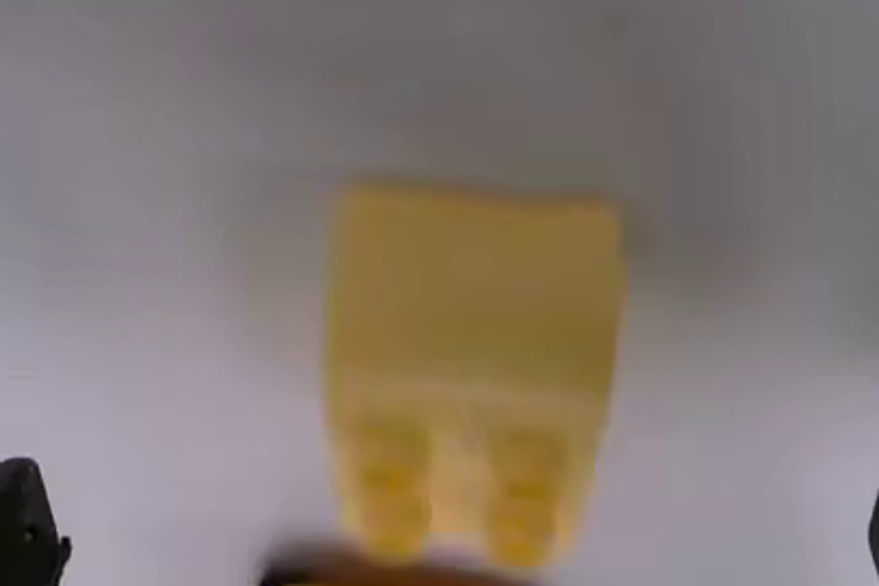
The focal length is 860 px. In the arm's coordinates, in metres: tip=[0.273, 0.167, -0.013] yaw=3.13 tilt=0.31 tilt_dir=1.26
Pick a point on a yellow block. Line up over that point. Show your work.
Yellow block: pixel (476, 294)
Where the gripper would land: (470, 448)
Error right in the image ≈ 0.001 m
Error up in the image ≈ 0.019 m
Image right, in the arm's axes = (cos(yaw), sin(yaw)) = (cos(3.13), sin(3.13)) = (-1.000, 0.012)
Image up, in the arm's axes = (-sin(yaw), cos(yaw)) = (-0.012, -1.000)
Move = error right × image right + error up × image up = 0.001 × (-1.000, 0.012) + 0.019 × (-0.012, -1.000) = (-0.001, -0.019) m
Goal = tip + move = (0.273, 0.167) + (-0.001, -0.019) = (0.272, 0.148) m
Distance to move = √((-0.001)² + (-0.019)²) = 0.019 m
Lined up before the move (within 0.02 m)? 0.019 < 0.02, so yes
